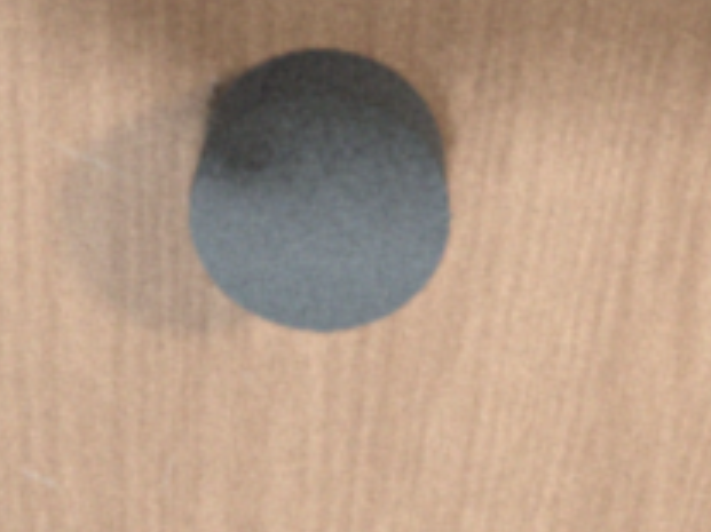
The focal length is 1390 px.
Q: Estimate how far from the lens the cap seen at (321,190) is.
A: About 22.4 centimeters from the camera.
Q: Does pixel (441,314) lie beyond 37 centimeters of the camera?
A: No.
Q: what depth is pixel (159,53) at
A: Approximately 23.7 centimeters.
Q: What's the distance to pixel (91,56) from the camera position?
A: Close to 23.7 centimeters.
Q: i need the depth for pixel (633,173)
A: Pixel (633,173) sits about 24.6 centimeters away.
